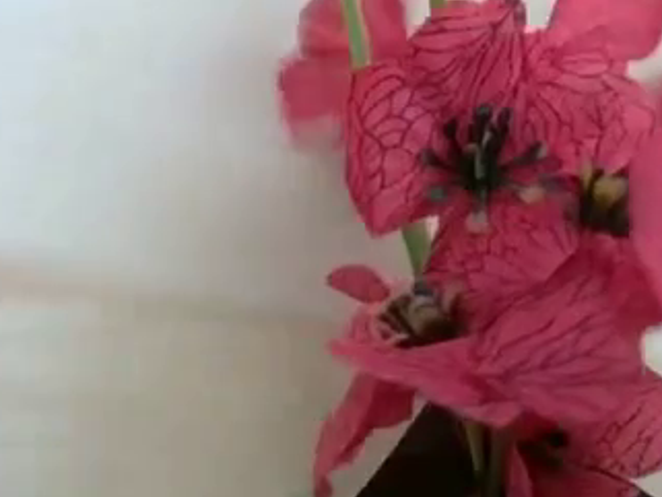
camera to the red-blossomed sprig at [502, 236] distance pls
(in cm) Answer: About 8.3 cm from the camera.
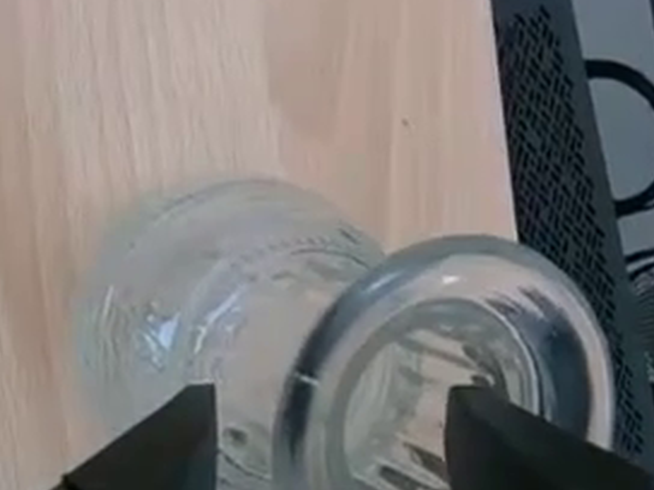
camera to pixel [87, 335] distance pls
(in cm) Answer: About 21.0 cm from the camera.
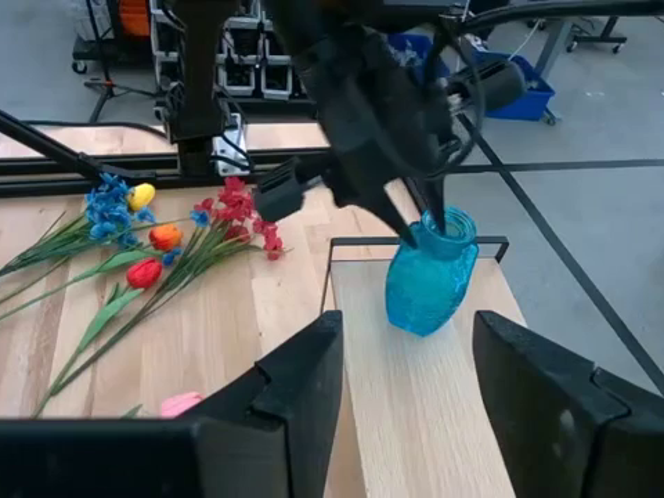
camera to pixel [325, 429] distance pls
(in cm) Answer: About 8.3 cm from the camera.
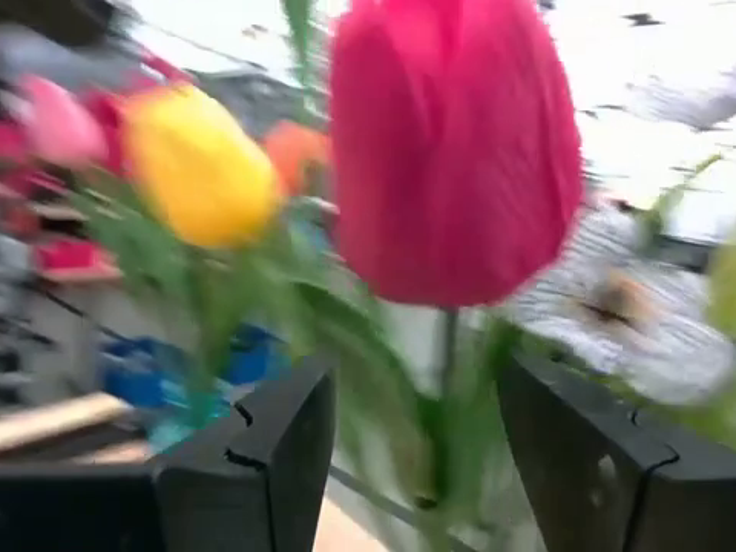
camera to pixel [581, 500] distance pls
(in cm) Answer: About 7.2 cm from the camera.
